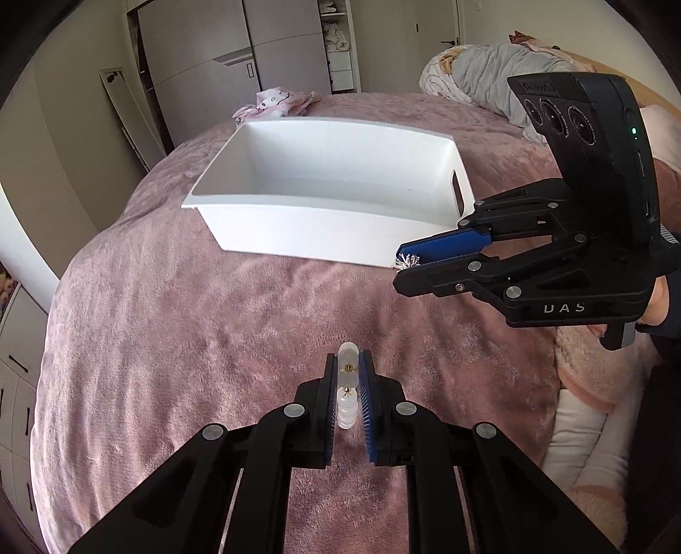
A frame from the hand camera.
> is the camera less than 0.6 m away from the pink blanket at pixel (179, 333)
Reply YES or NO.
YES
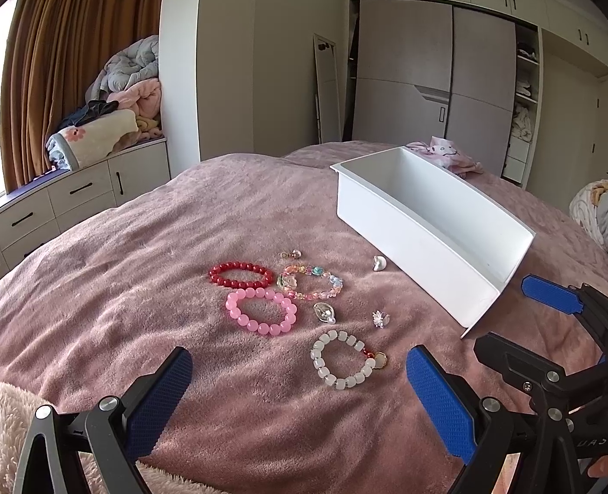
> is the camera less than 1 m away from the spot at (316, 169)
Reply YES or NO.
YES
